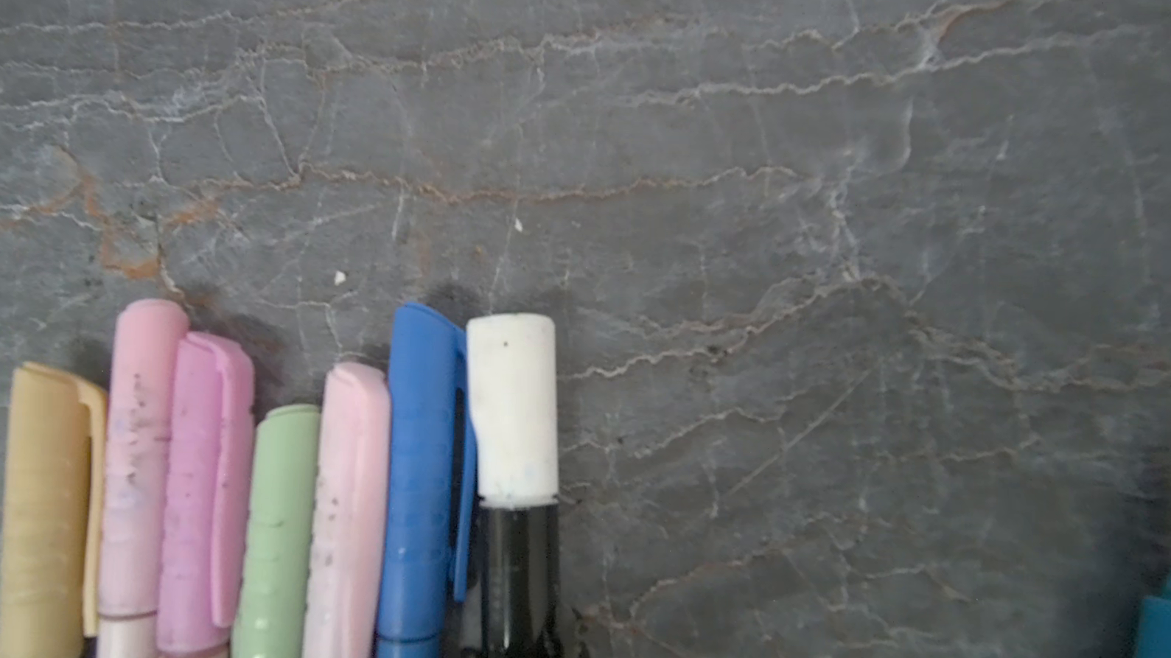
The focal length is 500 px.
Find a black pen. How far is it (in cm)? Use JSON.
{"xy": [518, 572], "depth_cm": 8.5}
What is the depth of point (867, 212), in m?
0.10
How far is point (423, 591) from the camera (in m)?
0.09
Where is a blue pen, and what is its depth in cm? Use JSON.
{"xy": [417, 467], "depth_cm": 9.0}
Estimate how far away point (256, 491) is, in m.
0.09
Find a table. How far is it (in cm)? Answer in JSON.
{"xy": [866, 199], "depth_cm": 9.7}
